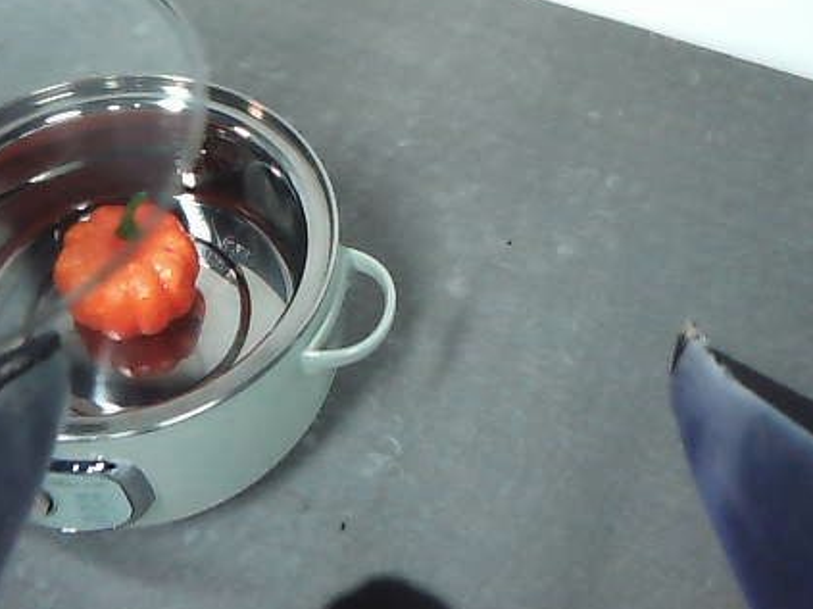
distance from fingertips to the small orange pumpkin near column 127, row 271? I need it in centimetres. Distance from the fingertips to the small orange pumpkin near column 127, row 271: 36.7 centimeters.
